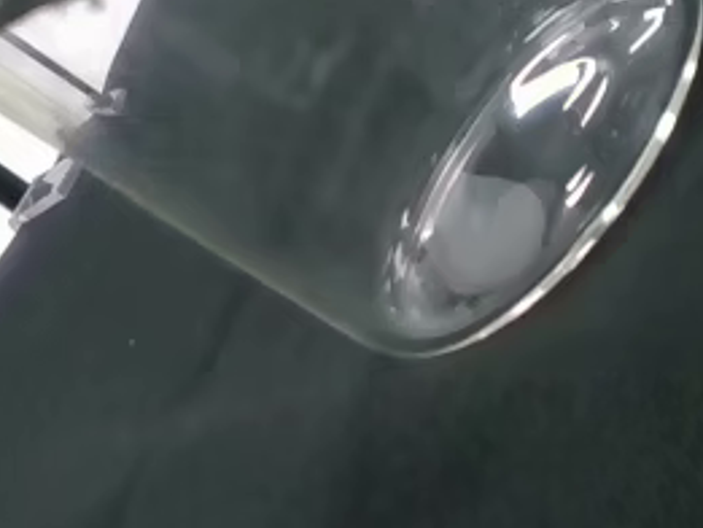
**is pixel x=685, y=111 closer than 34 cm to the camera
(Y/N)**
Y

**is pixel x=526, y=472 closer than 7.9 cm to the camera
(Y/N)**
N

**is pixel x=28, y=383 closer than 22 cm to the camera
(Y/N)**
N

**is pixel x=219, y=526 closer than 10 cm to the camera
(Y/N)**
N

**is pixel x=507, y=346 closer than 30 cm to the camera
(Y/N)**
Y

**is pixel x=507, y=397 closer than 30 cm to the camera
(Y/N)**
Y

